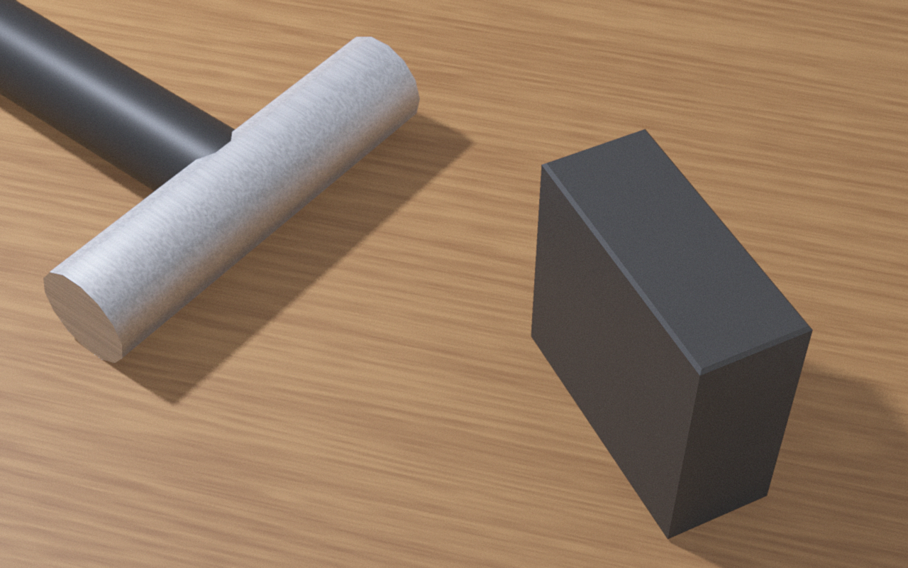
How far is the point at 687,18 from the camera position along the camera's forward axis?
0.46m

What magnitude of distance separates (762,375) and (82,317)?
16.1 cm

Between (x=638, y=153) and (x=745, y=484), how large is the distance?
76 mm

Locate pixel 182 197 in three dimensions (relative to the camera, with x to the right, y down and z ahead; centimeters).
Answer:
(-6.6, -2.1, 37.4)

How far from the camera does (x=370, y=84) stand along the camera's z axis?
405mm

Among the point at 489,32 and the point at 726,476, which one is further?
the point at 489,32

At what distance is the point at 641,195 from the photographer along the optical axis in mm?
327

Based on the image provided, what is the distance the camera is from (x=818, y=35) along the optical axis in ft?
1.50

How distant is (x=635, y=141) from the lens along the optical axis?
33.8cm

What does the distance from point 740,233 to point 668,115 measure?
0.05m

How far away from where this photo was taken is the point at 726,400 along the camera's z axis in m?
0.31

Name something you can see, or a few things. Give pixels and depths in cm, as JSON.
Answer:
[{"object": "box", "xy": [663, 331], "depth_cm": 30.5}]

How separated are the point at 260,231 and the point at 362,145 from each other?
39mm

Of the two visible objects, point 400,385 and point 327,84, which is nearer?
point 400,385

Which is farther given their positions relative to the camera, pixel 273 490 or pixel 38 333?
pixel 38 333

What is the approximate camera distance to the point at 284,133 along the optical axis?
39.0cm

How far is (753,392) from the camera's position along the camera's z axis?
311 millimetres

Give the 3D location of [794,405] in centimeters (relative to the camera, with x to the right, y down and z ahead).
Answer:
(8.1, 2.9, 36.6)
